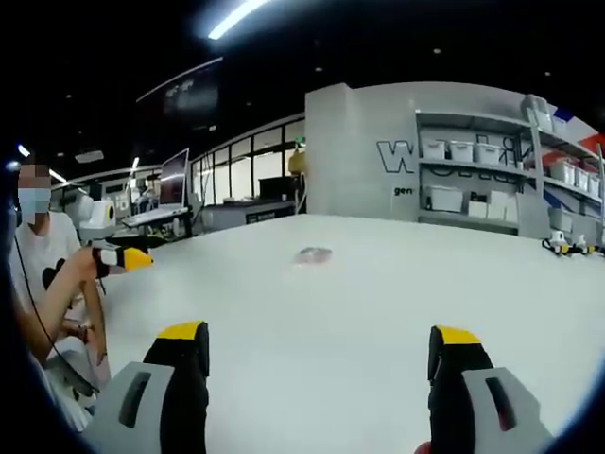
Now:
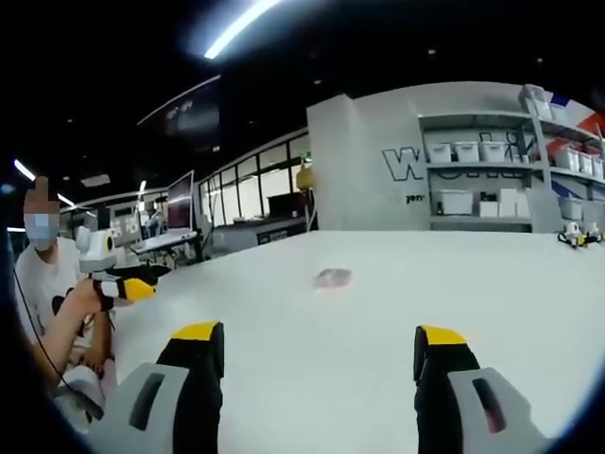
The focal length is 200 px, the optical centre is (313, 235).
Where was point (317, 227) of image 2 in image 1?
[305, 211]
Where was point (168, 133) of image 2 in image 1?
[166, 112]
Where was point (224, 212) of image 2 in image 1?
[215, 192]
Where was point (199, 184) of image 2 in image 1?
[192, 163]
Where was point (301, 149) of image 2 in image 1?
[296, 134]
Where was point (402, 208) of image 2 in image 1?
[391, 200]
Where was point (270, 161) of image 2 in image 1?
[265, 143]
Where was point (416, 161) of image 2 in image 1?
[410, 155]
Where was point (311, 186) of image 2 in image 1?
[303, 171]
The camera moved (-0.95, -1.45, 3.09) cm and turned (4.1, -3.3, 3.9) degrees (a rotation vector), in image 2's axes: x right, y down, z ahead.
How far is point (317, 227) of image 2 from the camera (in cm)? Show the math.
In image 1: (305, 211)
Lens distortion: small
Corrected for the turn = (305, 211) rotated by (-4.1, 3.3, -3.9) degrees = (315, 226)
Disparity in x = 315 − 317 = -2 px, too small to triangulate
Depth by eye ≈ 317.1 cm
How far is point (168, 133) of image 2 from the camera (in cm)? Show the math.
In image 1: (166, 112)
Lens distortion: too large to triangulate
Depth by eye ≈ 61.8 cm
